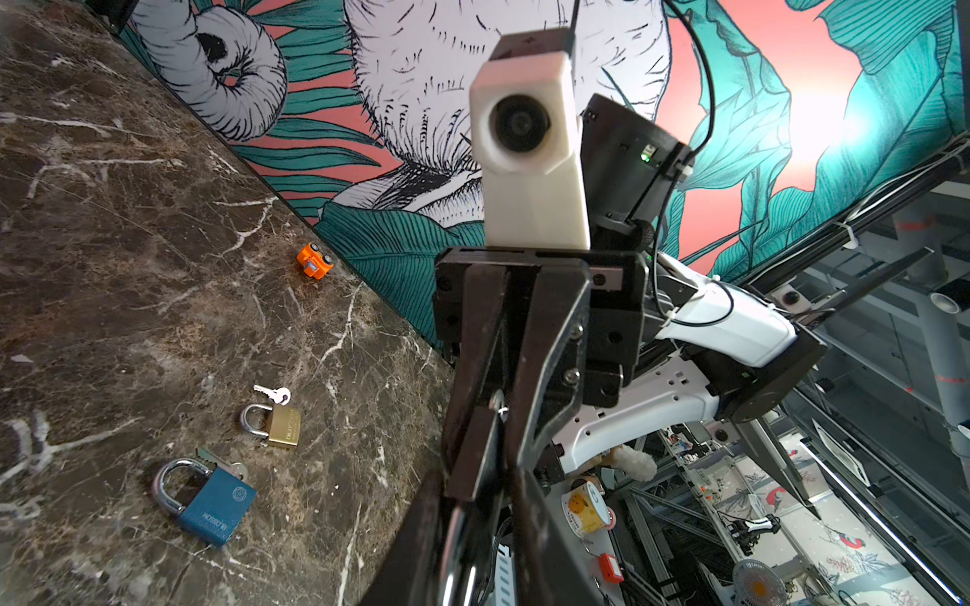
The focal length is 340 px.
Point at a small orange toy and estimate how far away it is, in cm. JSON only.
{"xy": [318, 263], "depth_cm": 47.1}
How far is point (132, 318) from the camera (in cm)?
27.4
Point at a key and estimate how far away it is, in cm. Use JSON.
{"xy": [278, 394], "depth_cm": 33.2}
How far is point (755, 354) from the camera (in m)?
0.336
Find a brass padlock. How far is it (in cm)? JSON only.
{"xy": [281, 436], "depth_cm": 30.7}
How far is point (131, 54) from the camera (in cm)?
44.5
